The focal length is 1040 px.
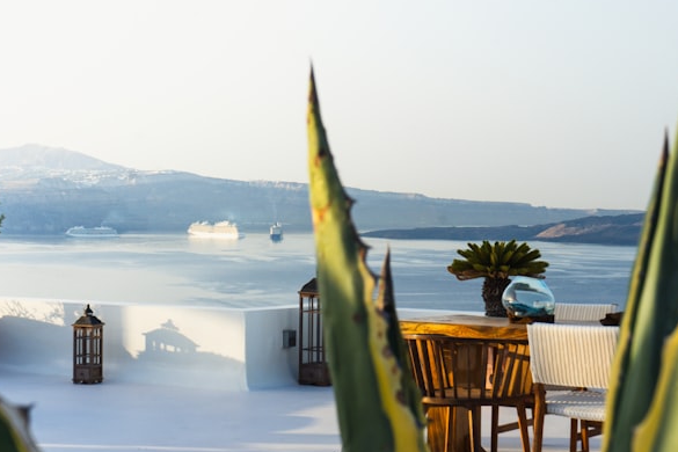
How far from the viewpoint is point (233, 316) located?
7086 mm

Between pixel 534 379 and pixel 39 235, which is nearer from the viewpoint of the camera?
pixel 534 379

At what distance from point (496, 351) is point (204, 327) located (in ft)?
10.1

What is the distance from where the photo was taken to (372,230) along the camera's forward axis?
1482cm

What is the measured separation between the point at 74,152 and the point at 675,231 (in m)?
25.7

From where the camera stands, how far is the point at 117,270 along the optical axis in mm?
26973

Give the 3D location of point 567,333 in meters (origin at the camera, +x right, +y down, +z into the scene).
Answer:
(0.87, 0.41, 4.00)

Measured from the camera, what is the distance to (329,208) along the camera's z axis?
0.37 m

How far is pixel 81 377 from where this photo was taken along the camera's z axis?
281 inches

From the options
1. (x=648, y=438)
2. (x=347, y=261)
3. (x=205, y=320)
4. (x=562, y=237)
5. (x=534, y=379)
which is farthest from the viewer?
(x=562, y=237)

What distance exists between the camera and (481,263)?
4845 millimetres

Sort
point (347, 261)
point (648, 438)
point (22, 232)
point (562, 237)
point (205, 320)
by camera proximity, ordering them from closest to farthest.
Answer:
point (648, 438), point (347, 261), point (205, 320), point (562, 237), point (22, 232)

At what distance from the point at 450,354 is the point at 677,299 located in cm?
421

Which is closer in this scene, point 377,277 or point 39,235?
point 377,277

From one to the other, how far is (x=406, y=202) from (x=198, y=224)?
30.7 ft

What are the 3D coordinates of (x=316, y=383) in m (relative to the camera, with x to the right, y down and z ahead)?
(-0.15, 1.06, 7.12)

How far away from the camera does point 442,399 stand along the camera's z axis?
438 cm

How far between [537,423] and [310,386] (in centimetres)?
300

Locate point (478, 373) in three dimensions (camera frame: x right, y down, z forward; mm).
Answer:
(608, 645, 4591)

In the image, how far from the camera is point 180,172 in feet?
80.2

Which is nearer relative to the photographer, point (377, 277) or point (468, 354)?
point (377, 277)

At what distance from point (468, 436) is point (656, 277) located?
466 centimetres

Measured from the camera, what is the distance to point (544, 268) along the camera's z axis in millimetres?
4782
